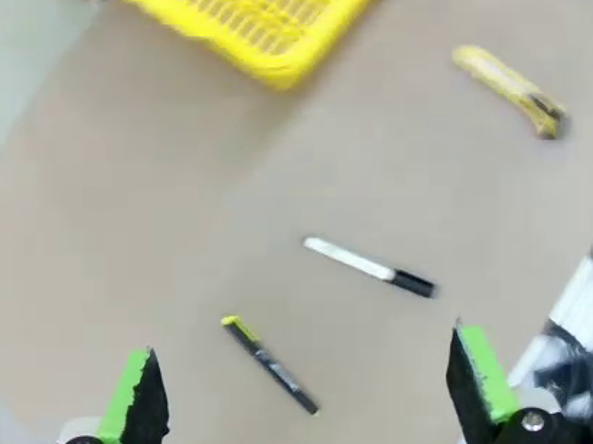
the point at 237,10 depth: 50.8 cm
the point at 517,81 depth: 50.6 cm
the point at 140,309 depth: 50.6 cm
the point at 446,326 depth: 50.4 cm
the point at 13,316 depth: 50.7 cm
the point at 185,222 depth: 50.9 cm
